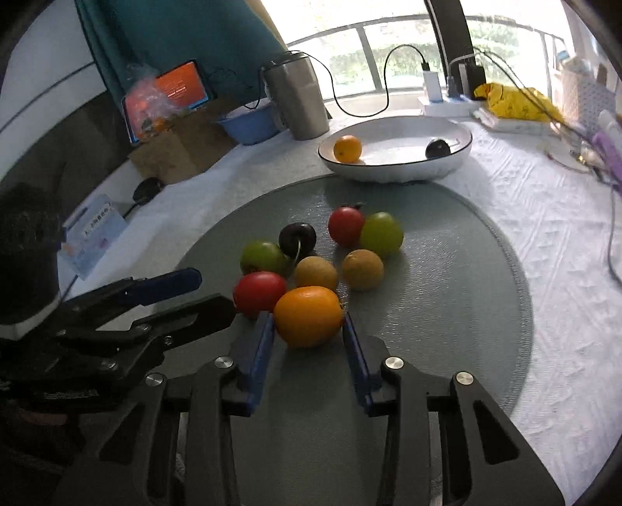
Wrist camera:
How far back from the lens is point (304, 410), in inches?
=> 4in.
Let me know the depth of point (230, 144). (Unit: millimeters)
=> 529mm.
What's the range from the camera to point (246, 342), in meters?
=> 0.09m.
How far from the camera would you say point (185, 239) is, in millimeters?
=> 286mm.
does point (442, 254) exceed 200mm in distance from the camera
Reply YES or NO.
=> NO.
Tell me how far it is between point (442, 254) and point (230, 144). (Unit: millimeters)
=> 551mm.
